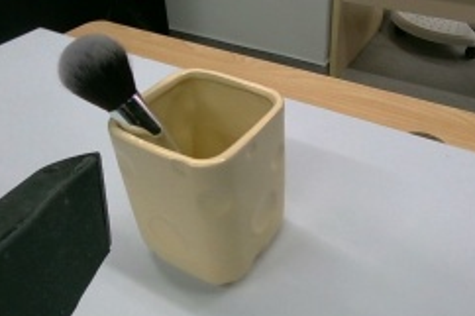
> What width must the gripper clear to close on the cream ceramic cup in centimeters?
9.4 cm.
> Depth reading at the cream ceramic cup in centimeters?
21.1 cm.
